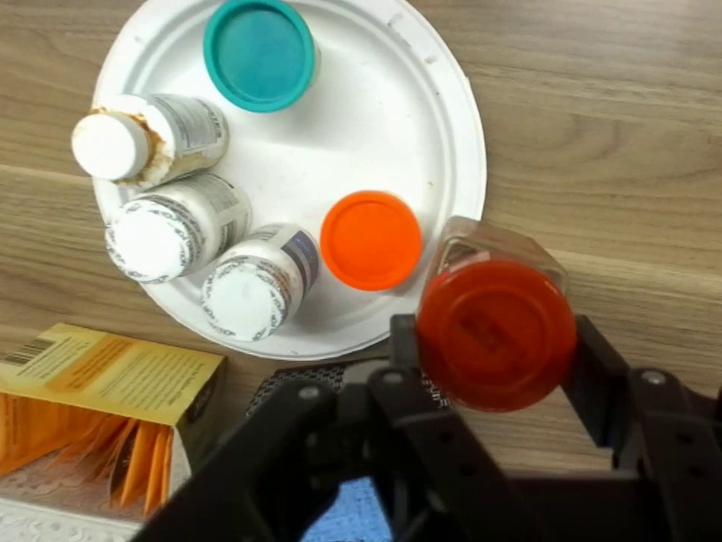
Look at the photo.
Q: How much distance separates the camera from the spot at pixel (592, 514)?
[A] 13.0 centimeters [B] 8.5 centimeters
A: [B] 8.5 centimeters
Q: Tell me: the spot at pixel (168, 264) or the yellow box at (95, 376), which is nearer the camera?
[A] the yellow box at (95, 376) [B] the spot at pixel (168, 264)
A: [B] the spot at pixel (168, 264)
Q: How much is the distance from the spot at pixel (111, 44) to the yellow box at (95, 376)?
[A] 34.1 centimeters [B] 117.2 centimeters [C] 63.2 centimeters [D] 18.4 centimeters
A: [D] 18.4 centimeters
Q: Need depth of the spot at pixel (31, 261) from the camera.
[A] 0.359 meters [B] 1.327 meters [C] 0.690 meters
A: [A] 0.359 meters
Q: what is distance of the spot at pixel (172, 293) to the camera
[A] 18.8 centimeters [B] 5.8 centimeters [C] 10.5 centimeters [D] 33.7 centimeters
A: [D] 33.7 centimeters
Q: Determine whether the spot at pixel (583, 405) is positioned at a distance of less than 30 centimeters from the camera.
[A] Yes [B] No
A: [A] Yes
